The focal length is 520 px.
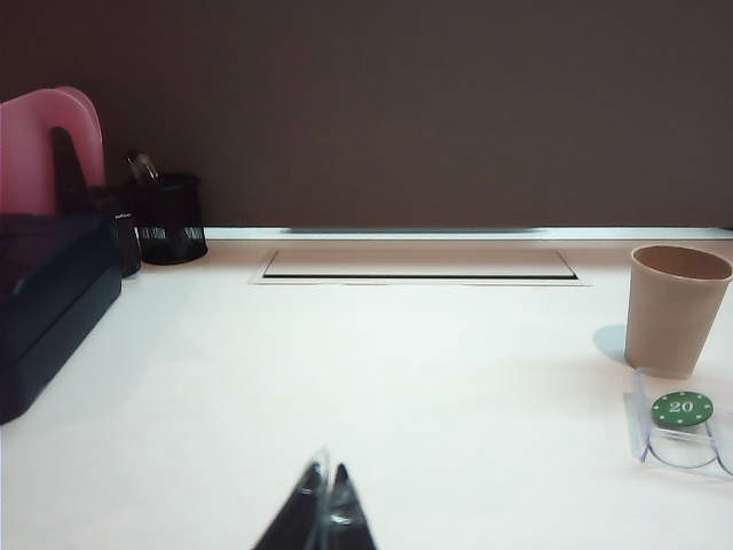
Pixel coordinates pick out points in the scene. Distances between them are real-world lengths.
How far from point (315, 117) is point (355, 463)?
0.465 metres

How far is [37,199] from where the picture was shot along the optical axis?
611 mm

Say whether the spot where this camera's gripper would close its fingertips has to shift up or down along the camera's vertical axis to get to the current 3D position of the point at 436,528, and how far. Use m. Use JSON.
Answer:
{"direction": "down", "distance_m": 0.105}

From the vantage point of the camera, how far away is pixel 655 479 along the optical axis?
1.071 ft

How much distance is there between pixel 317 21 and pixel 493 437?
509 millimetres

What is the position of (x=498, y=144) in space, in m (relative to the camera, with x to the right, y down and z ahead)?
(0.158, -0.170, 0.672)

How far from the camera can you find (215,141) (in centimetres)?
68.6

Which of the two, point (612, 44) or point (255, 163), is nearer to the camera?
point (612, 44)

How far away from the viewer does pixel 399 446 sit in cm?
35.7

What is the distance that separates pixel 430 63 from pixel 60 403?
525 millimetres

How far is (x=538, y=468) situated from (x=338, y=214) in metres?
0.466

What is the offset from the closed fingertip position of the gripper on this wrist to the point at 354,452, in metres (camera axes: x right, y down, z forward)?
(-0.005, 0.081, 0.257)

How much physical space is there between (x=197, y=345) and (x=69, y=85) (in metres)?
0.419

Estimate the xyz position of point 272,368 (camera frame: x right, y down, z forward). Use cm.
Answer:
(-8.9, 7.9, 44.6)

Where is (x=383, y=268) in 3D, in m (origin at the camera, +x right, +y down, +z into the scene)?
(0.009, -0.010, 0.644)

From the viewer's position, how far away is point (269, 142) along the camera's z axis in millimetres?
684

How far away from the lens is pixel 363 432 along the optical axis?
37.0 cm

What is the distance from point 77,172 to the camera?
0.655m

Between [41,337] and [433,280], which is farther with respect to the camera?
[433,280]

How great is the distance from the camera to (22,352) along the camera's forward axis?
1.258 ft

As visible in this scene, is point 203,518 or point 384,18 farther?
point 384,18

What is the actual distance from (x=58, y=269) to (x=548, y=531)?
1.384 feet

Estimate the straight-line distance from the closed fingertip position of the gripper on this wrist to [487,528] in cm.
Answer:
23.7

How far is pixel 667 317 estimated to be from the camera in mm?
402

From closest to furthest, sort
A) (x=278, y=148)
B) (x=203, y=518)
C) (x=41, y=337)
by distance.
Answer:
(x=203, y=518)
(x=41, y=337)
(x=278, y=148)

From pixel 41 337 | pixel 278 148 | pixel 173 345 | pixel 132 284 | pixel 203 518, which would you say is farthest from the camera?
pixel 278 148

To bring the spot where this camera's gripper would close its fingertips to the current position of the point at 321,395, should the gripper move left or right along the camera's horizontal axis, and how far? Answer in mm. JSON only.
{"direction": "left", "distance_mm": 34}
